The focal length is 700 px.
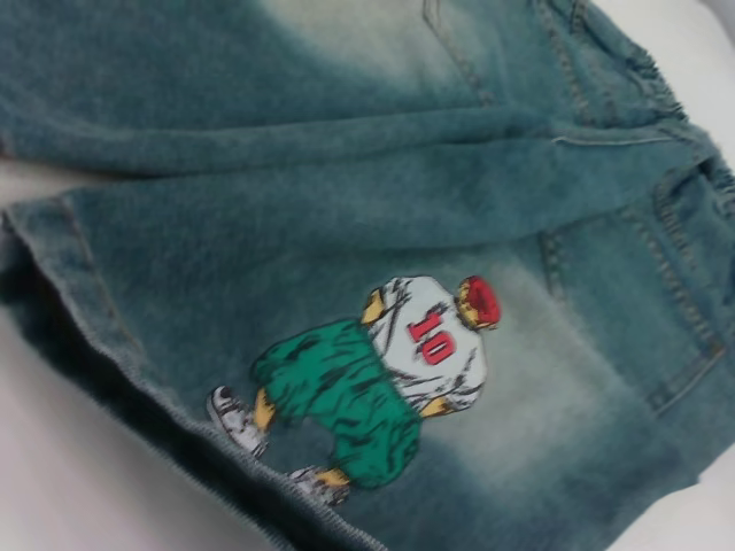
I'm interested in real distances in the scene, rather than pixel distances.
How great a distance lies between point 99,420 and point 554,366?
0.210 m

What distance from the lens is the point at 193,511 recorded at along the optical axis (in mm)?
194

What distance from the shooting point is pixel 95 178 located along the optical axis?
214 mm

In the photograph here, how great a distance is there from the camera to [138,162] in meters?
0.216

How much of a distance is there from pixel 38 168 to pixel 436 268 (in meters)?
0.163

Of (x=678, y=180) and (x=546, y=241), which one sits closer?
(x=546, y=241)

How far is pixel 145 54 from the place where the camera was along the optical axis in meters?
0.253

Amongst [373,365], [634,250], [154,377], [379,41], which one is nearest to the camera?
[154,377]

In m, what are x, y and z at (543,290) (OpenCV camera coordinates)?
(0.091, 0.006, 0.347)

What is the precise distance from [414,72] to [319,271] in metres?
0.149

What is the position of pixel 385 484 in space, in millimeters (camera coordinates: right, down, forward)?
(9, 70, 238)

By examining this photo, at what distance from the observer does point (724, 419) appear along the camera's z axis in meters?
0.394

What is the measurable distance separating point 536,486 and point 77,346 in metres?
0.187

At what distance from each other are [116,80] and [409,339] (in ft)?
0.464

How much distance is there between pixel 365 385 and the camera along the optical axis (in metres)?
0.250

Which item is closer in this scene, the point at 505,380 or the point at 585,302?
the point at 505,380

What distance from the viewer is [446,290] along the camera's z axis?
302 millimetres

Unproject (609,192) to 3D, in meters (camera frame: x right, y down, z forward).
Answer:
(0.138, -0.048, 0.389)

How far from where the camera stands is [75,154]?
0.209 meters

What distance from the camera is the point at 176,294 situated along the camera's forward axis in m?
0.212

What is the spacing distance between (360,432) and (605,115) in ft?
1.048

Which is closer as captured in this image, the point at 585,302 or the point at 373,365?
the point at 373,365

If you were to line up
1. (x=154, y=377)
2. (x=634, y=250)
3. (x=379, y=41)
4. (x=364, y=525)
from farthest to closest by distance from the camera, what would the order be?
(x=634, y=250) → (x=379, y=41) → (x=364, y=525) → (x=154, y=377)
